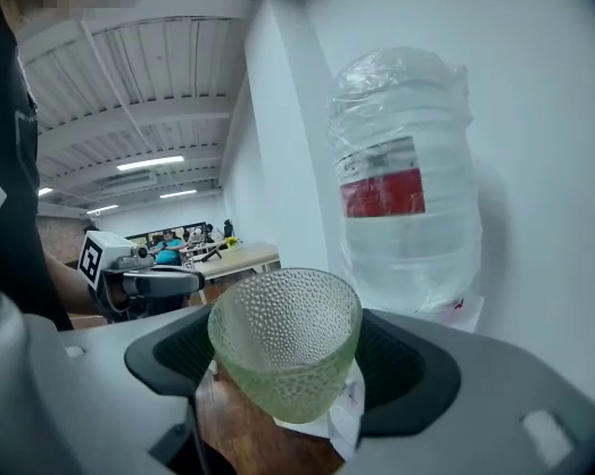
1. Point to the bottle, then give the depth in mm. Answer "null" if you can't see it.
(404, 181), 208 millimetres
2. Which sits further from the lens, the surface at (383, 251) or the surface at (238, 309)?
The surface at (383, 251).
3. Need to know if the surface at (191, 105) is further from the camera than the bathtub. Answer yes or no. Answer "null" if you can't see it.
null
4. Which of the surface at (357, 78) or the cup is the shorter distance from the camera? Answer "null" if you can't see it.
The cup.
